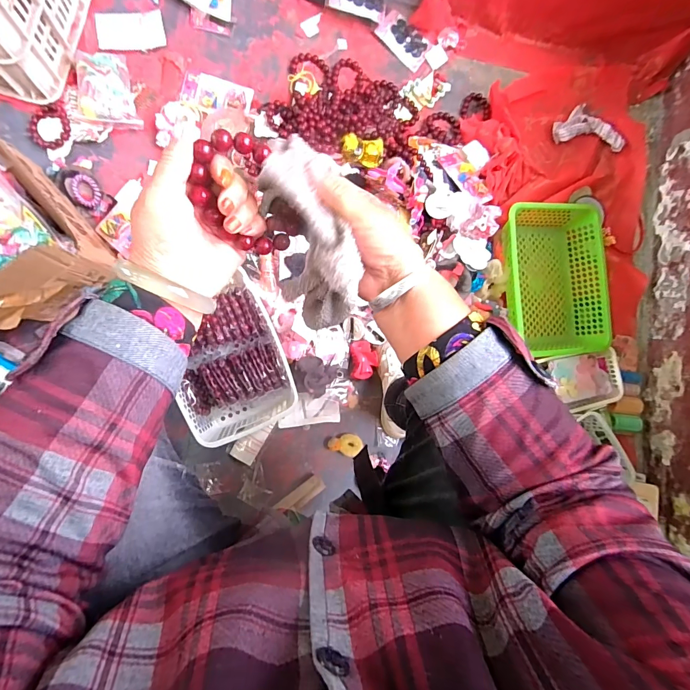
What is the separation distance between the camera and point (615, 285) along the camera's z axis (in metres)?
0.941

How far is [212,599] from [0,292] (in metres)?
0.515

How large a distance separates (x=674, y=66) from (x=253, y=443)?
1.370m

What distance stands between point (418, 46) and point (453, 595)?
1.077 m

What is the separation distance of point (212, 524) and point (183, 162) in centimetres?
35.0

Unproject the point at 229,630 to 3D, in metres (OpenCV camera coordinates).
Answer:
(-0.061, 0.150, 0.196)

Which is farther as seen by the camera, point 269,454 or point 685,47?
point 685,47

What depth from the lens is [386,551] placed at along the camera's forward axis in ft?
0.860

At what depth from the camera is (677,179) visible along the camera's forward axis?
93.0 centimetres

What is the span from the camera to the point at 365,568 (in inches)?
9.82

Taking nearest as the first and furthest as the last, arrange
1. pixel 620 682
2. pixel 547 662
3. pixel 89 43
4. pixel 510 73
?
pixel 620 682 → pixel 547 662 → pixel 89 43 → pixel 510 73

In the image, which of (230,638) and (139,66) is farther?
(139,66)

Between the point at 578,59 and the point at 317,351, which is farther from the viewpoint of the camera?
the point at 578,59

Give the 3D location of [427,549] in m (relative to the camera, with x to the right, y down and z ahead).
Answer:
(0.056, 0.139, 0.254)

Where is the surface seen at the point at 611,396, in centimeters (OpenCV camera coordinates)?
(61.9, 12.0, 86.7)

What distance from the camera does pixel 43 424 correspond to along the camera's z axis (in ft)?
0.729

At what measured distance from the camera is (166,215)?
254 mm

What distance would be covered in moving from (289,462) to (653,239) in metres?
1.065

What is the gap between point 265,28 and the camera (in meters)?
0.819

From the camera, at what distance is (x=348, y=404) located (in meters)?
0.795

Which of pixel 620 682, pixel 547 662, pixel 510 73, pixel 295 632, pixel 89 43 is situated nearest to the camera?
pixel 620 682

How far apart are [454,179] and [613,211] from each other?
0.475 m

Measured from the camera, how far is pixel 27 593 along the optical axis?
8.22 inches
